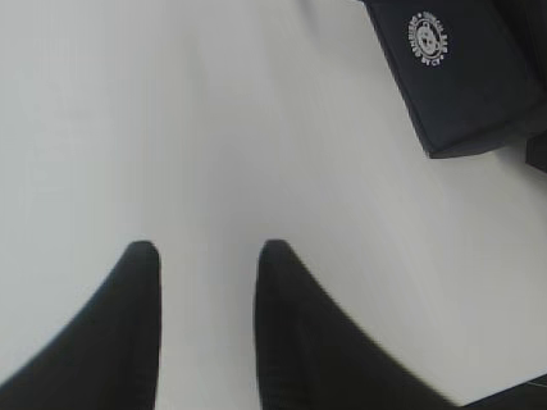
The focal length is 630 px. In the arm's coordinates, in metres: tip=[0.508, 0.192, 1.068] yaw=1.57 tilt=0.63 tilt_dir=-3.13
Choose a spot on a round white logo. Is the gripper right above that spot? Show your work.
Round white logo: pixel (428, 40)
Where the gripper would land: (206, 290)
Offset right in the image ≈ 0.136 m
Offset up in the image ≈ 0.150 m
Image right, in the arm's axes = (cos(yaw), sin(yaw)) = (cos(1.57), sin(1.57)) = (0.001, 1.000)
Image up, in the arm's axes = (-sin(yaw), cos(yaw)) = (-1.000, 0.001)
Move = offset right × image right + offset up × image up = 0.136 × (0.001, 1.000) + 0.150 × (-1.000, 0.001) = (-0.150, 0.136) m
New position = tip + move = (0.508, 0.192) + (-0.150, 0.136) = (0.358, 0.328) m
Length of the move = √((-0.150)² + 0.136²) = 0.202 m
Lined up (within 0.02 m)? 0.202 ≥ 0.02, so no
